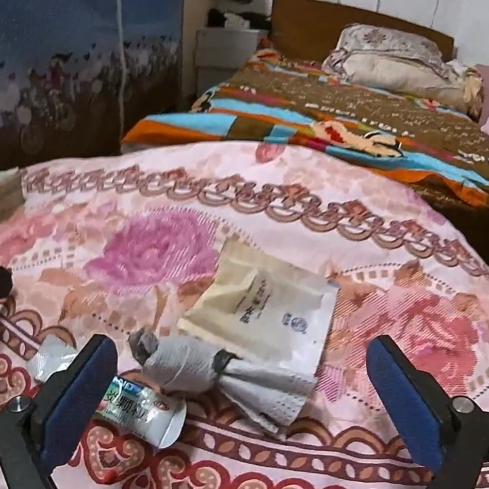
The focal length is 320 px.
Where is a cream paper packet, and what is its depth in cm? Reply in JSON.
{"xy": [265, 309], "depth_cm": 15.0}
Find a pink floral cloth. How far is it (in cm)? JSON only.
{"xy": [113, 244], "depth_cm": 19.2}
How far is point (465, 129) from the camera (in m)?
1.099
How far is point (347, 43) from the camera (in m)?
1.619
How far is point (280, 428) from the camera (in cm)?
11.1
